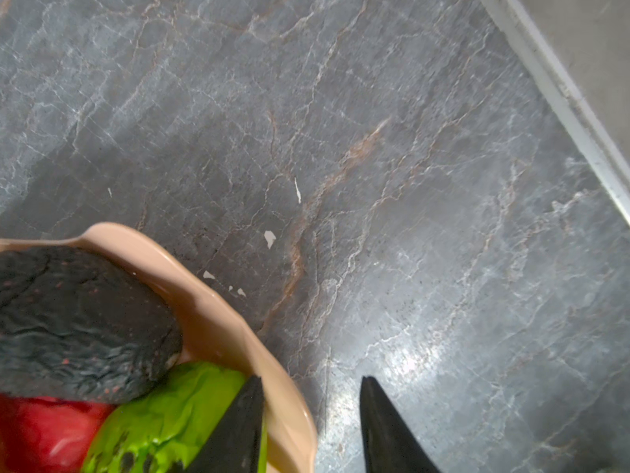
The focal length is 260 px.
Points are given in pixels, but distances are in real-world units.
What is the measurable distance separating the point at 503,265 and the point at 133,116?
256 mm

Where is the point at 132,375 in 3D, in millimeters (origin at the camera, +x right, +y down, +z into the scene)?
(-71, 51, 103)

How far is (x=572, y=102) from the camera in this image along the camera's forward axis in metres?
0.162

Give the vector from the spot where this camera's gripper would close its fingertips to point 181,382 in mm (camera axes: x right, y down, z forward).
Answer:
(-59, 9, 21)

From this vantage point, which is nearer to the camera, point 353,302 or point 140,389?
point 140,389

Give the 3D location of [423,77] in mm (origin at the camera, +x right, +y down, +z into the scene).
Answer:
(68, -92, 165)

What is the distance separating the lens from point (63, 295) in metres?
0.099

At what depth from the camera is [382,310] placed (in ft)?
0.557

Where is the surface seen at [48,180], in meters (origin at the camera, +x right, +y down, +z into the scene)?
(-0.185, -0.036, 0.183)

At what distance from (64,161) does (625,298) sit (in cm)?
37.0

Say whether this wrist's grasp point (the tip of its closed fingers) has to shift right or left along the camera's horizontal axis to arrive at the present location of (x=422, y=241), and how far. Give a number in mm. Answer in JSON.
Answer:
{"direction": "right", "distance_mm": 67}

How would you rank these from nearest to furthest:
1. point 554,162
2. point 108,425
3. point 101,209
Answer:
1. point 108,425
2. point 554,162
3. point 101,209

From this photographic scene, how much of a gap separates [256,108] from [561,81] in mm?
190

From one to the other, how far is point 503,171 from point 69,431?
25.5 centimetres

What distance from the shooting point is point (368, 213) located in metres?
0.169

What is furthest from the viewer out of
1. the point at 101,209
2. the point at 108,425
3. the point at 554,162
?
the point at 101,209

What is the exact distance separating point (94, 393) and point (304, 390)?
0.373 ft

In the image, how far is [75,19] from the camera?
179mm

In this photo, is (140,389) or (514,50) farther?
(514,50)

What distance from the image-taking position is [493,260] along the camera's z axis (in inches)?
6.47

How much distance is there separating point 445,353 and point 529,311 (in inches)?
2.22

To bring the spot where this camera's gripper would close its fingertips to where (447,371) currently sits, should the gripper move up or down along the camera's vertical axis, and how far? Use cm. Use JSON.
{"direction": "down", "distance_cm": 2.9}

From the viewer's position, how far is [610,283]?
16.0 centimetres

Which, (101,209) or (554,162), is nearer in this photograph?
(554,162)

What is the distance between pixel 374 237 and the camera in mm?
169

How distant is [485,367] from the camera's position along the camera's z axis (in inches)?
6.55

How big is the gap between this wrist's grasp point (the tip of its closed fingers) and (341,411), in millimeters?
97
